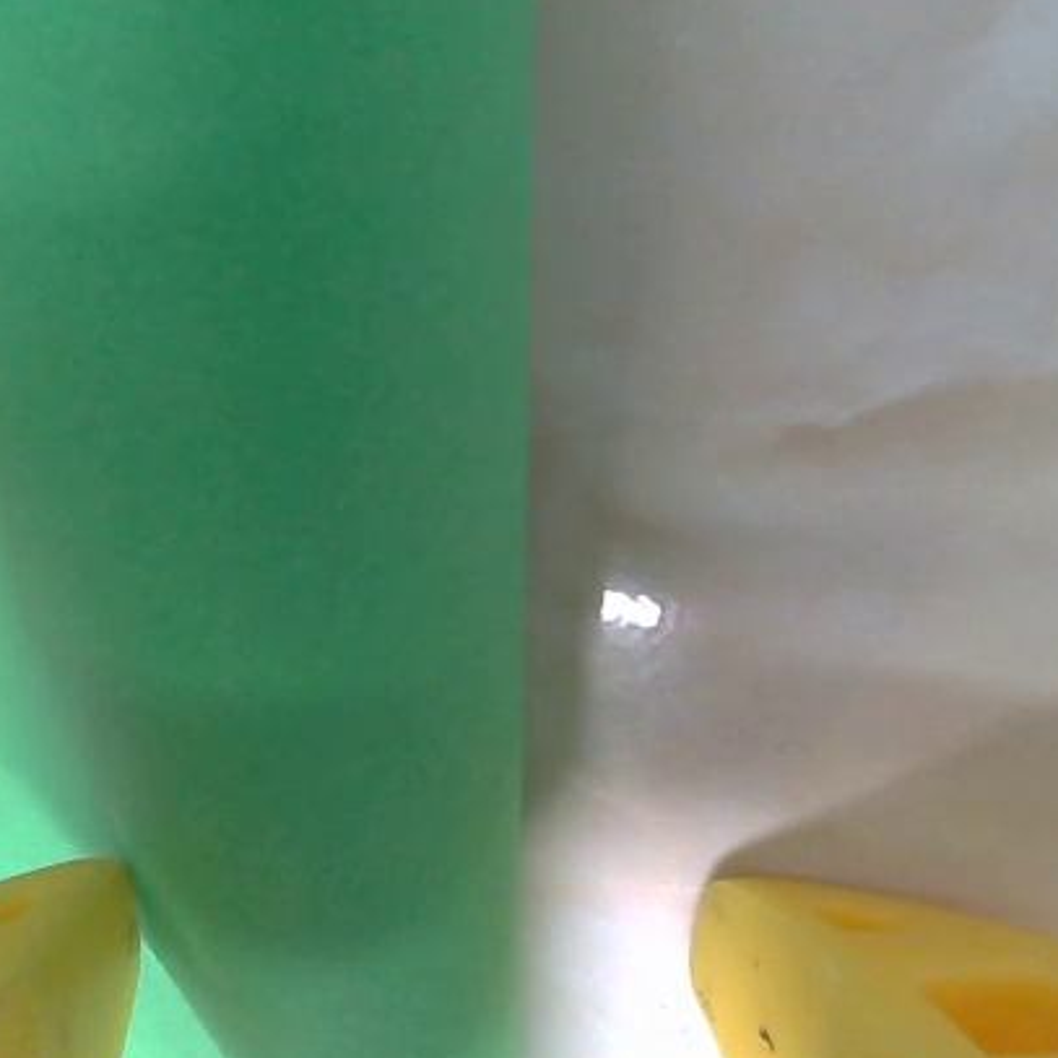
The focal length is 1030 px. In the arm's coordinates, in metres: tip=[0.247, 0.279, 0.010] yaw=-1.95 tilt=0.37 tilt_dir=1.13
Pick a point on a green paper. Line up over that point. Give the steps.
Green paper: at (123, 196)
Where the gripper would land: (434, 906)
Gap right in the picture ≈ -0.018 m
Gap up in the picture ≈ 0.063 m
Picture right, in the arm's axes = (cos(yaw), sin(yaw)) = (cos(-1.95), sin(-1.95)) = (-0.370, -0.929)
Picture up, in the arm's axes = (-sin(yaw), cos(yaw)) = (0.929, -0.370)
Move = gap right · picture right + gap up · picture up = -0.018 · (-0.370, -0.929) + 0.063 · (0.929, -0.370) = (0.065, -0.007) m
Target = tip + move = (0.247, 0.279) + (0.065, -0.007) = (0.312, 0.272) m
Length of the move = √(0.065² + (-0.007)²) = 0.065 m
Lined up to begin with (within 0.02 m)? 0.065 ≥ 0.02, so no
